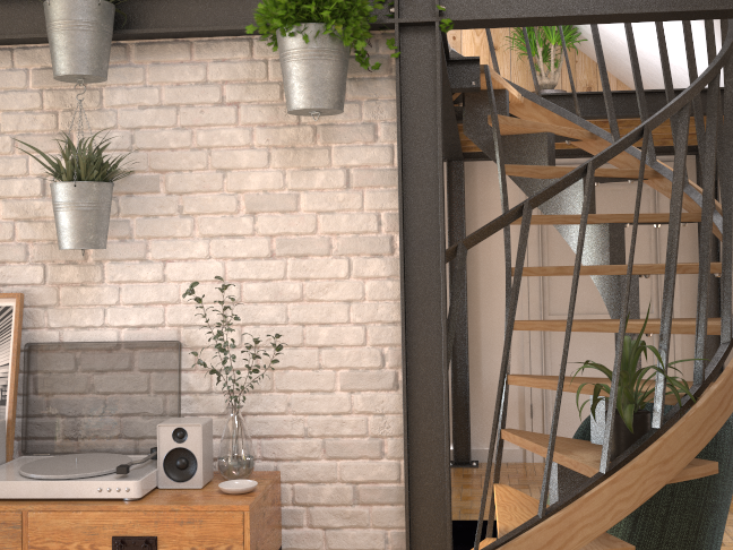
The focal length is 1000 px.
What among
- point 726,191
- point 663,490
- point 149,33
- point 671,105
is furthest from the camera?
point 663,490

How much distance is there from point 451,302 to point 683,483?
177 cm

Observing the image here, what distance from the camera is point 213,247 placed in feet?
10.6

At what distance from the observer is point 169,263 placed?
325cm

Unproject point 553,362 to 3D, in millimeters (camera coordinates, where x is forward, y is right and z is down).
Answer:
(7789, 1455, 679)

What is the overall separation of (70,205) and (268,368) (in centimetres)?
79

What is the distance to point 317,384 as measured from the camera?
3.21 meters

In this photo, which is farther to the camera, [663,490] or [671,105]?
[663,490]

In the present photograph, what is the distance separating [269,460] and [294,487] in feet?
0.38

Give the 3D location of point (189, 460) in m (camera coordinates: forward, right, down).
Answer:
(3.00, -0.52, 0.54)

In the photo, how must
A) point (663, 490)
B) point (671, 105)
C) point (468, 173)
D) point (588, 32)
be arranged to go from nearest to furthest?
point (671, 105), point (663, 490), point (588, 32), point (468, 173)

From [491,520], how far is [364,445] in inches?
51.8

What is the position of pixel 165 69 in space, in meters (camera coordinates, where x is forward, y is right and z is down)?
(3.24, -0.65, -0.67)

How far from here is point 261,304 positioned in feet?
10.6

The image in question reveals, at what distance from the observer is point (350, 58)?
10.4ft

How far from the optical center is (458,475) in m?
7.42

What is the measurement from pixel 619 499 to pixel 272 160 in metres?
1.58

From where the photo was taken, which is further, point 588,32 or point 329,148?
point 588,32

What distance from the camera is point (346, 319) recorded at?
3.19 meters

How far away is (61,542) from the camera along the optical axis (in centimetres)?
284

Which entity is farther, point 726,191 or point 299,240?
point 726,191

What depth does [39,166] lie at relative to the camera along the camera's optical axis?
3.30 m

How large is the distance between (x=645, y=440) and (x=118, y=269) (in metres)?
1.84
